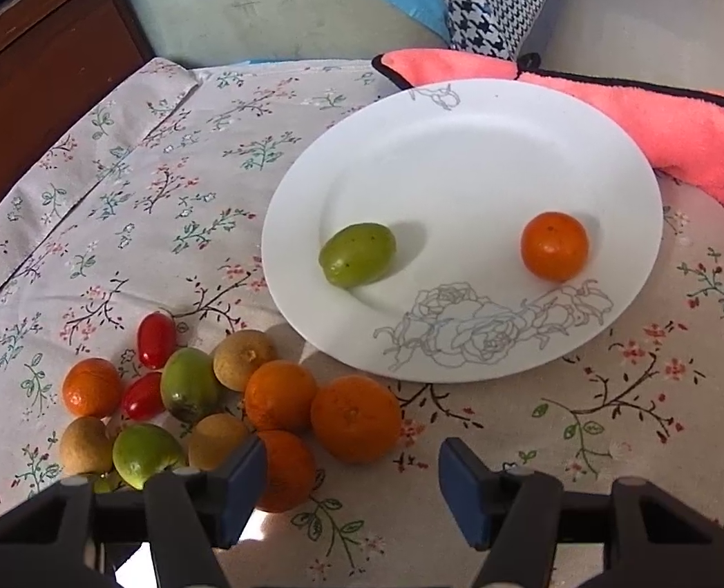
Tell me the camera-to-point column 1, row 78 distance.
33.5 cm

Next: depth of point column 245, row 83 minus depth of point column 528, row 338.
24.3 cm

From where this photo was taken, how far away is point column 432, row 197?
26.7 cm

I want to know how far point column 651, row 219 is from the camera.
20.7 cm

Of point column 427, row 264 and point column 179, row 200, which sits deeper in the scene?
Point column 179, row 200

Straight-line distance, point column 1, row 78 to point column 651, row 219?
48.3 cm

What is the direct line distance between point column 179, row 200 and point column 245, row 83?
16.5 cm

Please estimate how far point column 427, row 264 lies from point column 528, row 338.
6.6 cm

